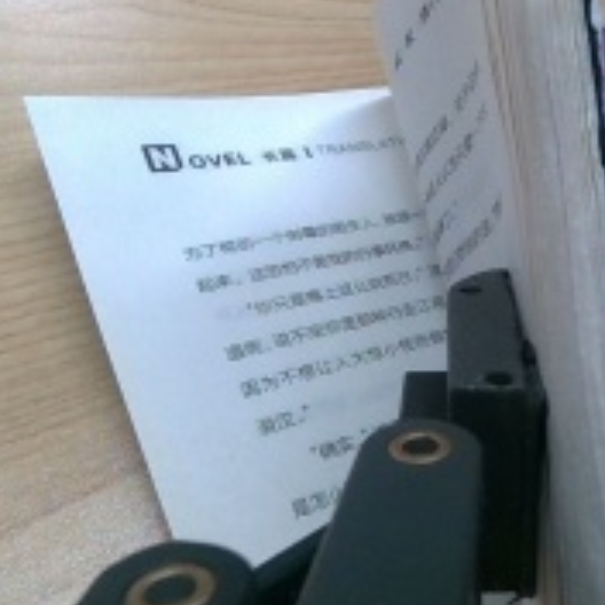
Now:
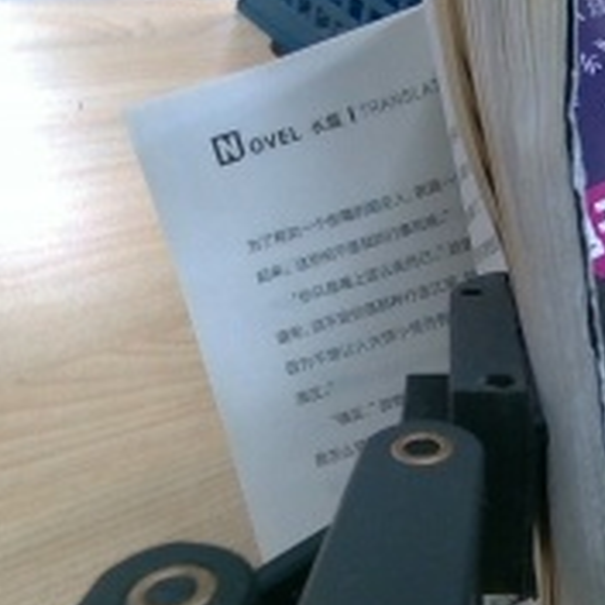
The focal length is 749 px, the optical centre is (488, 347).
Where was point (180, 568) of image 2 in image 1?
on the gripper
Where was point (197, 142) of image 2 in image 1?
moved
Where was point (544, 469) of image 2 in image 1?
on the gripper
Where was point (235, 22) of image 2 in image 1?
out of view
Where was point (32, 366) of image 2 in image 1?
[22, 9]
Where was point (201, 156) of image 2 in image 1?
moved
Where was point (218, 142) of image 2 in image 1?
moved
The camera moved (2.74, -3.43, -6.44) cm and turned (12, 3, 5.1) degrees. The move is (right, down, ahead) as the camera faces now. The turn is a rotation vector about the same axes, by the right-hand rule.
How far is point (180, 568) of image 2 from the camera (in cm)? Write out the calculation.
Same point in image 1: it moves with the camera, so can't triangulate
Depth ~ 6.3 cm
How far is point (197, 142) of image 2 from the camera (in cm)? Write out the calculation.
Same point in image 1: it moved, so can't triangulate
Depth ~ 13.6 cm
